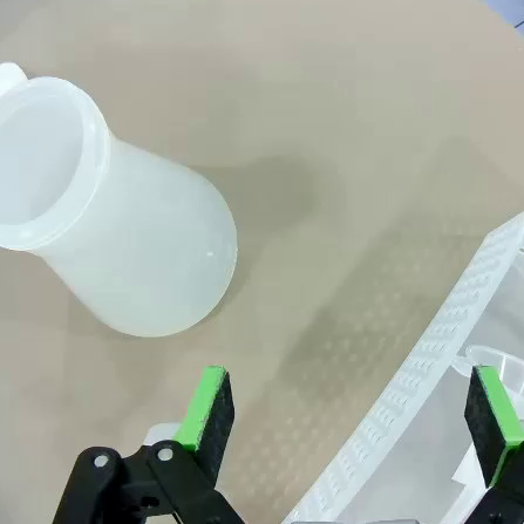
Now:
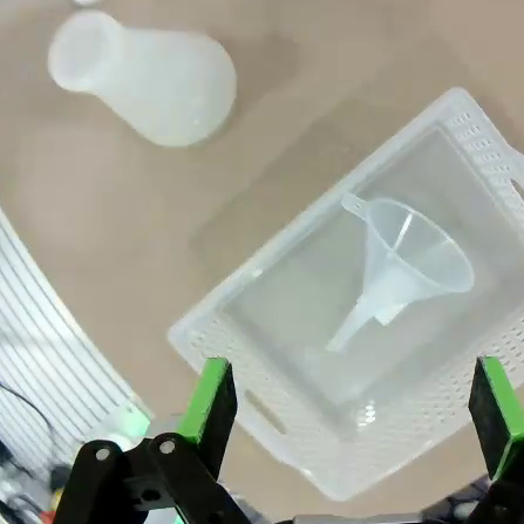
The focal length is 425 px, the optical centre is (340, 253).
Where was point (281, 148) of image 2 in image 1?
[312, 313]
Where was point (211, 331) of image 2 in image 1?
out of view
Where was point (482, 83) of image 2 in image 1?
[519, 182]
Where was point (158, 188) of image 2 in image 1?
[142, 398]
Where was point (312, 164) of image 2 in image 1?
[358, 326]
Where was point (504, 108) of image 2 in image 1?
out of view
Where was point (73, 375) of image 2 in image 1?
out of view
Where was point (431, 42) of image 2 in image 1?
[458, 144]
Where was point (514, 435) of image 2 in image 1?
on the gripper
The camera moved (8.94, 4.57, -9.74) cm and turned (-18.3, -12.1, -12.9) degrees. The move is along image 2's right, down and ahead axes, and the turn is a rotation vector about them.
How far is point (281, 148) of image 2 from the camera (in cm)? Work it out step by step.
In image 1: (312, 313)
Lens distortion: small
Corrected for the turn = (312, 313) rotated by (18.3, 12.1, 12.9) degrees = (405, 179)
Parallax in x = 405 - 281 = 124 px
Pixels from centre = 405 - 340 = 65 px
Depth = (focal length * move right - pixels from centre * move ahead) / parallax = (425 * 8.94 - 65 * (-9.74)) / 124 = (3799.5 - (-633.1)) / 124 = 4432.6 / 124 = 35.7 cm
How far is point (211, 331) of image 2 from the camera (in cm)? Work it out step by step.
In image 1: out of view, so can't triangulate
Estimated depth ≈ 36.0 cm
